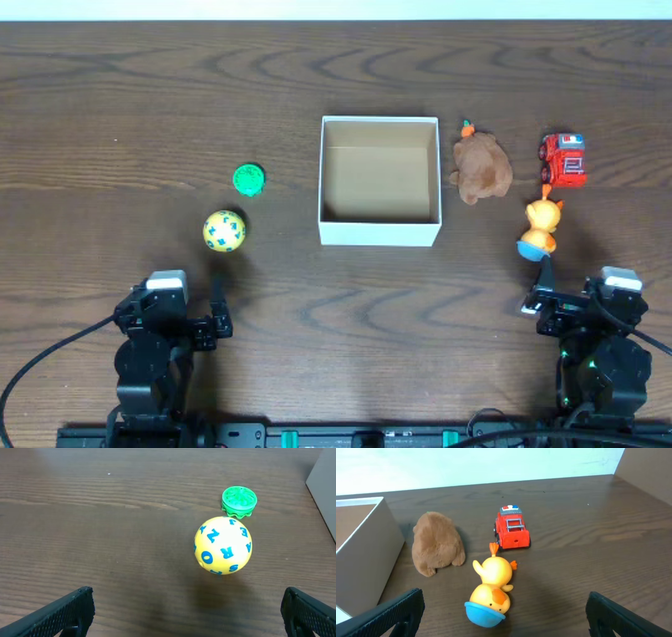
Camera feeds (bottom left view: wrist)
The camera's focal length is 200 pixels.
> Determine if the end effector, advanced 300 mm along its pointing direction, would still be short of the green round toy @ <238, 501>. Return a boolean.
False
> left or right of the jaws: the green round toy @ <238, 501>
Right
